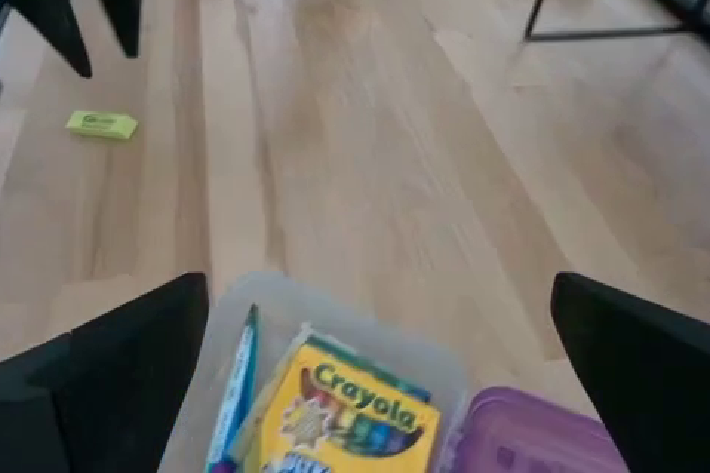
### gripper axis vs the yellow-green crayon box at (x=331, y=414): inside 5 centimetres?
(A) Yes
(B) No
(B)

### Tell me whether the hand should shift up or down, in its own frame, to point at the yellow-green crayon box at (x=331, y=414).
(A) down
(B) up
(A)

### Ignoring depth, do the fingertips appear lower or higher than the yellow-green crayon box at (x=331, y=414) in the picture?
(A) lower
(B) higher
(B)

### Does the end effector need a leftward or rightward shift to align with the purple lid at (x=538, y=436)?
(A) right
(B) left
(A)

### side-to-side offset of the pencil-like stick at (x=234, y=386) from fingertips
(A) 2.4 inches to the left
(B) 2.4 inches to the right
(A)

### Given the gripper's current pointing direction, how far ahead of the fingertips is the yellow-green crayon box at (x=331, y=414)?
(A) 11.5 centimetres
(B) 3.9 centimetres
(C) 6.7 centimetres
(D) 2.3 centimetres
(C)

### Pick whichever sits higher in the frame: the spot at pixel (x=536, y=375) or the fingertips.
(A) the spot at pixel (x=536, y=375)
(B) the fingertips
(B)

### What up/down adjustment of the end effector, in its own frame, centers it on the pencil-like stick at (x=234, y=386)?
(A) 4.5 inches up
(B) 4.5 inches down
(B)

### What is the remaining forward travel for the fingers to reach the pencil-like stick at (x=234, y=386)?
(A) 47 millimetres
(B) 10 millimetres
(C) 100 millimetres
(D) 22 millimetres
(C)

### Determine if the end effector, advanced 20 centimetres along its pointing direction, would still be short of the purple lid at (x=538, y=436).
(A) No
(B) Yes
(A)

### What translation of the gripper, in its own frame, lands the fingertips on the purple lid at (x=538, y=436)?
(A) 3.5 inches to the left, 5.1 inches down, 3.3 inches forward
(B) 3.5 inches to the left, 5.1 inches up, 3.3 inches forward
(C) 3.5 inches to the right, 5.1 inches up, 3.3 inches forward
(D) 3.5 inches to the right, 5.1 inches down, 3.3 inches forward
(D)

